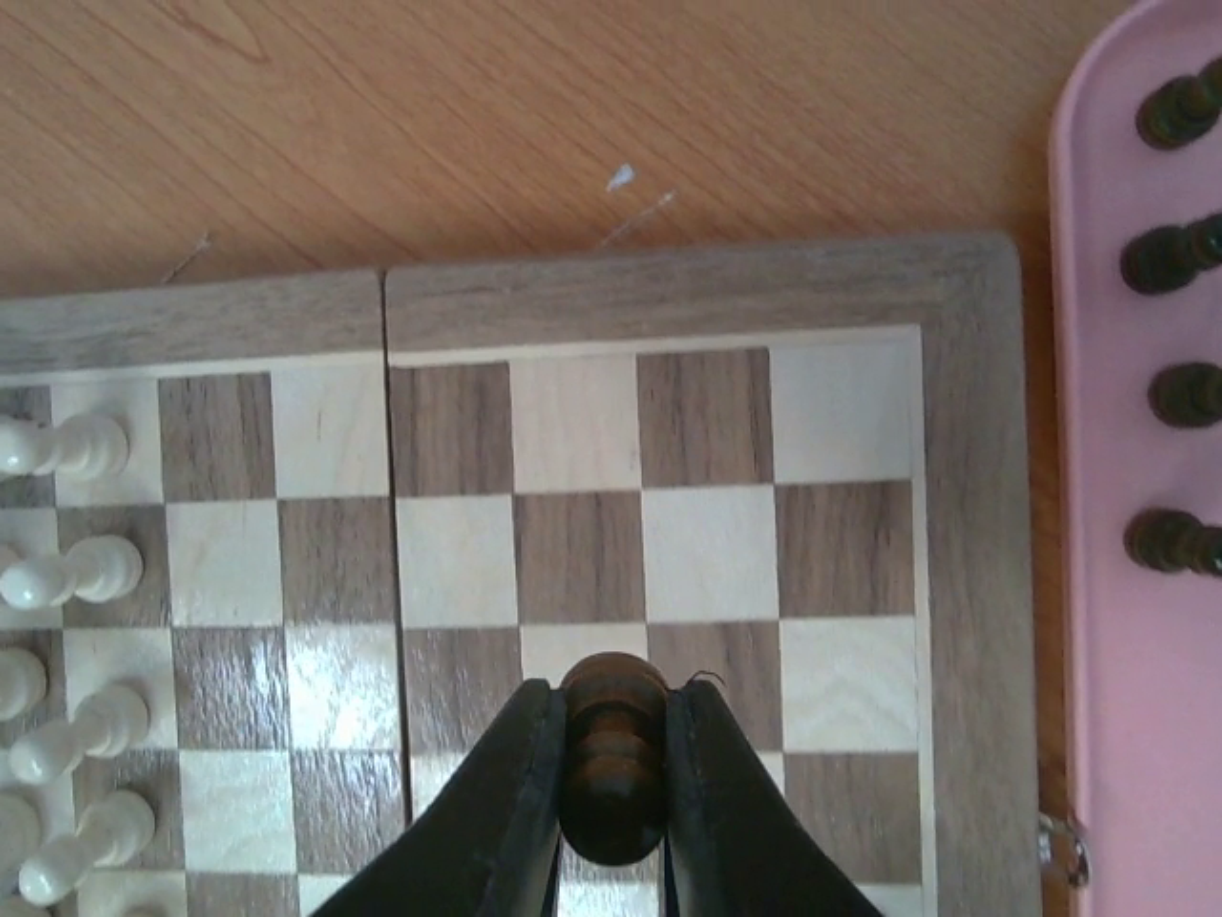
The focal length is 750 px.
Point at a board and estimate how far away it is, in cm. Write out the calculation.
Pixel: (417, 491)
Edges: (131, 599), (1028, 574)
Apparent size = √((1028 - 131)² + (599 - 574)²) = 897 px
Actual size ≈ 21.2 cm
Depth = focal length · actual size / apparent size = 750 · 21.2 / 897 = 17.7 cm
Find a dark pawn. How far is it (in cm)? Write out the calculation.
Pixel: (1165, 539)
Edges: (1171, 572), (1176, 511)
Apparent size = √((1176 - 1171)² + (572 - 511)²) = 61 px
Actual size ≈ 1.4 cm
Depth = focal length · actual size / apparent size = 750 · 1.4 / 61 = 17.2 cm
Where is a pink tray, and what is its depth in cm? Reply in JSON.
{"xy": [1148, 629], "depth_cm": 18.0}
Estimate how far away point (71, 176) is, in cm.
21.0
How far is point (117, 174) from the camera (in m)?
0.208
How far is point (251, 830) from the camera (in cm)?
18.2
